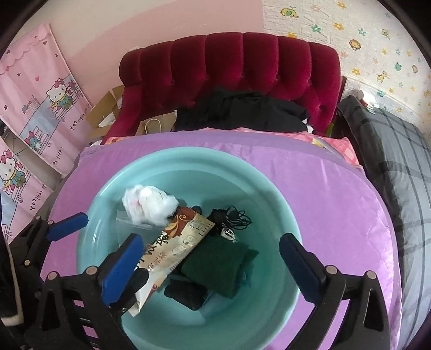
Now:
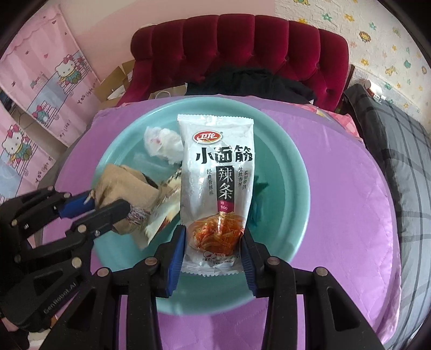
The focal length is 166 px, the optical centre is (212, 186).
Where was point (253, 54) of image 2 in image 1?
[243, 75]
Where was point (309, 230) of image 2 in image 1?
hidden
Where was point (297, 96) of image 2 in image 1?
[290, 117]
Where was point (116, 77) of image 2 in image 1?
[107, 102]
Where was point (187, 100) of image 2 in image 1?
[167, 151]
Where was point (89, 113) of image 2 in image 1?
[81, 139]
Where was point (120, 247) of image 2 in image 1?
hidden
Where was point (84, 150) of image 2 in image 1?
[72, 191]
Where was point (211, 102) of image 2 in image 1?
[194, 154]
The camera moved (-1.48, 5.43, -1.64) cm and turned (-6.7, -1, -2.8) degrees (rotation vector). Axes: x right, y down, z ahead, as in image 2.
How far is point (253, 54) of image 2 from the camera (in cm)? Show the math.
Same point in image 1: (243, 75)
Lens distortion: too large to triangulate
Depth ≈ 62.0 cm
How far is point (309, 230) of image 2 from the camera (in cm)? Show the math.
Same point in image 1: hidden, so can't triangulate
Depth ≈ 20.8 cm
